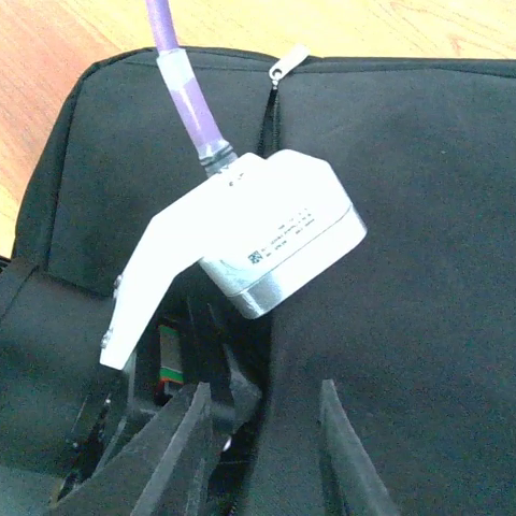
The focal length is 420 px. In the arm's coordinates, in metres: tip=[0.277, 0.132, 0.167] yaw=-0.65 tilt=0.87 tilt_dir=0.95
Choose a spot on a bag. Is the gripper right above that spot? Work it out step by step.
Bag: at (474, 269)
Where the gripper would land: (269, 419)
Gap right in the picture: about 0.079 m
Gap up in the picture: about 0.054 m
Picture right, in the arm's axes = (cos(yaw), sin(yaw)) = (cos(-0.65), sin(-0.65)) = (0.796, -0.605)
Picture up, in the arm's axes = (-sin(yaw), cos(yaw)) = (0.605, 0.796)
Move = gap right * picture right + gap up * picture up = 0.079 * (0.796, -0.605) + 0.054 * (0.605, 0.796) = (0.096, -0.005) m
Goal = tip + move = (0.277, 0.132) + (0.096, -0.005) = (0.373, 0.127) m
Length of the move = sqrt(0.096^2 + (-0.005)^2) = 0.096 m
Lined up (within 0.02 m)? 0.096 >= 0.02, so no
